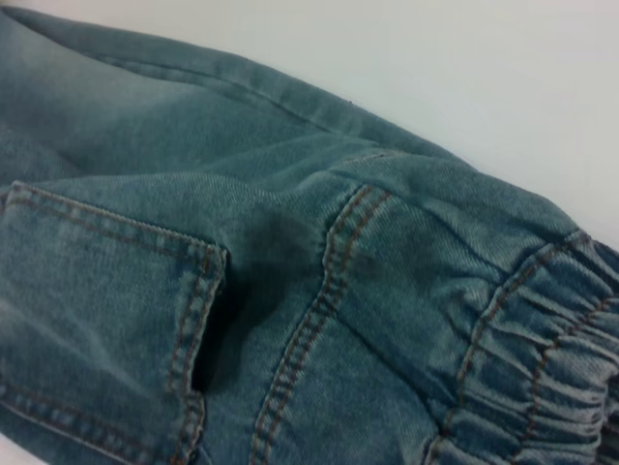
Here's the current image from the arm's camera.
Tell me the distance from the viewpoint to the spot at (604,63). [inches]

10.9 in.

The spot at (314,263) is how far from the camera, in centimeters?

21.7 cm.

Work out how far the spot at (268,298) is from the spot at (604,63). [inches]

7.5 in.

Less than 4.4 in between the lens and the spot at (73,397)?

No.

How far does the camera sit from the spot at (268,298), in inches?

9.0 in.

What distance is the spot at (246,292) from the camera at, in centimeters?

23.0 cm.

